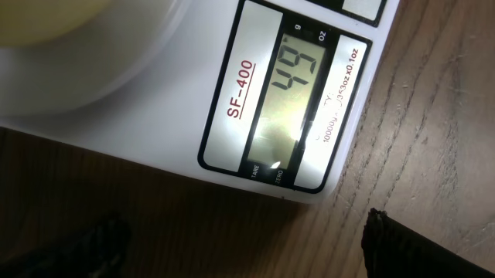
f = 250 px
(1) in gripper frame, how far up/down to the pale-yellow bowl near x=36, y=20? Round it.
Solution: up by 7 cm
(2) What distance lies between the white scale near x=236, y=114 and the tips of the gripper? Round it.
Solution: 4 cm
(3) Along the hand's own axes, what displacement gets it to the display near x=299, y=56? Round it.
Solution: right by 2 cm, up by 6 cm, forward by 3 cm
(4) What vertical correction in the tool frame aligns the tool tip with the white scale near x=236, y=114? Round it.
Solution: up by 4 cm
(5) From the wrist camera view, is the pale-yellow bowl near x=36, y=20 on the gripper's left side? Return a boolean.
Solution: true
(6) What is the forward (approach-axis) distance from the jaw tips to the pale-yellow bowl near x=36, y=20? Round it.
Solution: 1 cm
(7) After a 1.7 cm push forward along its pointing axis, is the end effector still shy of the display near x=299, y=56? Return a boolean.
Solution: true
